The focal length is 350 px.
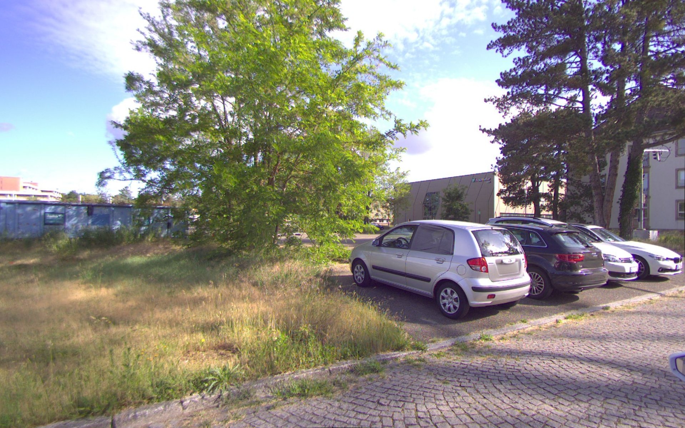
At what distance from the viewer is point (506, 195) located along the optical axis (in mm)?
48029

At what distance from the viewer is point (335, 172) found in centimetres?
910

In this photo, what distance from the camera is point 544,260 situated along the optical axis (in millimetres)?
6864

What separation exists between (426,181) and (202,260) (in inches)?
2723

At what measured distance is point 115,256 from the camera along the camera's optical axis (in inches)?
361

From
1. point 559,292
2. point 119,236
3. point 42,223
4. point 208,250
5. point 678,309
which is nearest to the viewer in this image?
point 678,309

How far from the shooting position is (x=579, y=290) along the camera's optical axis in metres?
7.78

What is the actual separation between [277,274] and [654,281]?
981 centimetres

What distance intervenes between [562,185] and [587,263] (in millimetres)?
43757

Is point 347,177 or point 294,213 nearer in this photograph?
point 347,177

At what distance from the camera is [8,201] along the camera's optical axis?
13.3m

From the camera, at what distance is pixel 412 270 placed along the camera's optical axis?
6.18 metres

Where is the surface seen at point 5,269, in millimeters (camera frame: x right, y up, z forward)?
(-8082, -1214, 8352)

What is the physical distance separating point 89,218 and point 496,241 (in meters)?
15.8

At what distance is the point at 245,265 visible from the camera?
329 inches

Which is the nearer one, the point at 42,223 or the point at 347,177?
the point at 347,177

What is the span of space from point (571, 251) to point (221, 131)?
8.85 metres

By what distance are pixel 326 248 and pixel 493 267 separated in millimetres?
6827

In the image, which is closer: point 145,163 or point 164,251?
point 164,251

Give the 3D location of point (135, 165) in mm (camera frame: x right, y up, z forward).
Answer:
(-6556, 1529, 10953)

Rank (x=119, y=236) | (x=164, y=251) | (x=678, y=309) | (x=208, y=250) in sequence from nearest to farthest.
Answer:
(x=678, y=309)
(x=208, y=250)
(x=164, y=251)
(x=119, y=236)

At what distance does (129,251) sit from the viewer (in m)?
10.6

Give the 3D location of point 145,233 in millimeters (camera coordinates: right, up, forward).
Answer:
(-8392, -679, 14778)
